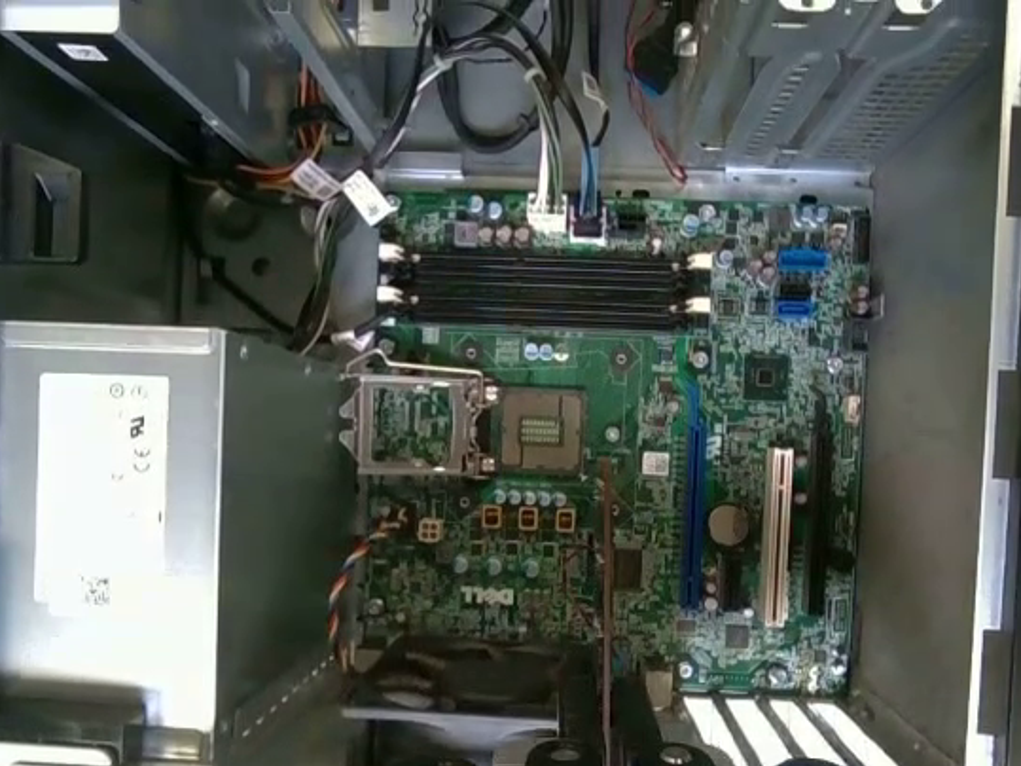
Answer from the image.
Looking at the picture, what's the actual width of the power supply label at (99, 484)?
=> approx. 1.7 in
